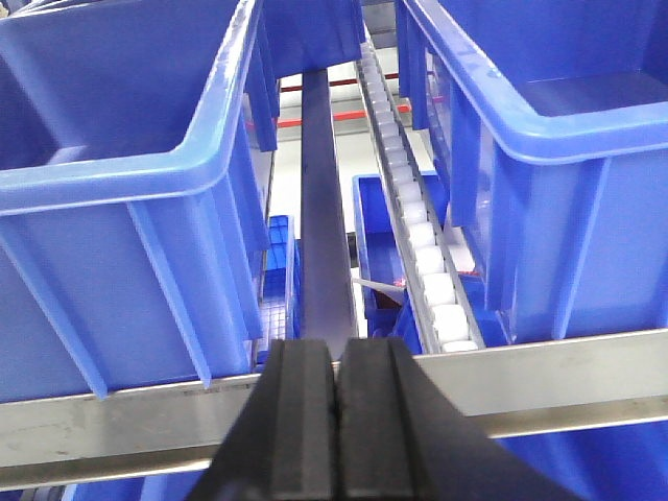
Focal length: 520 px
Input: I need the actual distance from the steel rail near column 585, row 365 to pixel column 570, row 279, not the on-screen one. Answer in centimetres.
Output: That's roughly 7 cm.
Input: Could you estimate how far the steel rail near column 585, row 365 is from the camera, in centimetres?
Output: Somewhere near 33 cm.
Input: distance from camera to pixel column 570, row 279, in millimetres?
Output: I'd say 296 mm.
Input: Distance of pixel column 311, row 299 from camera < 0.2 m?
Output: Nope.
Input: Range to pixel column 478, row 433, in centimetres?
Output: Approximately 8 cm.
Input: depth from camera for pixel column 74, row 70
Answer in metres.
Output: I'd estimate 0.62 m.
